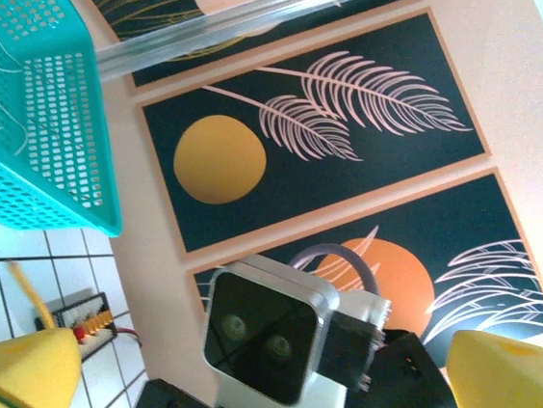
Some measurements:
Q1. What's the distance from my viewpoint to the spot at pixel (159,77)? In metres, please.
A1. 0.767 m

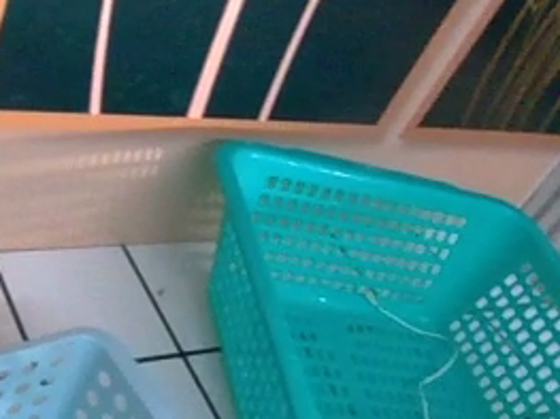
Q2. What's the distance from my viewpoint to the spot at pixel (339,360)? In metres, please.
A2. 0.592 m

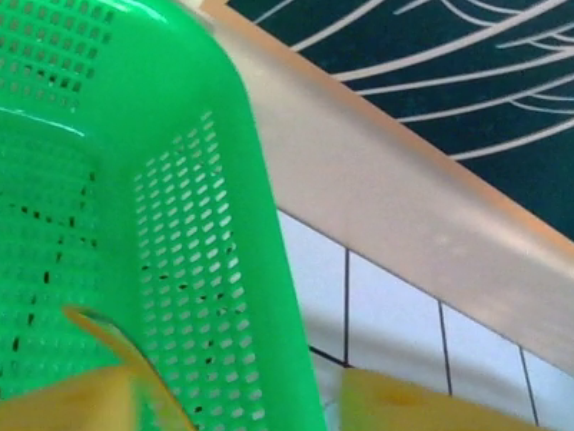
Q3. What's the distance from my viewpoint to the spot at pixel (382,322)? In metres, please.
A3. 0.428 m

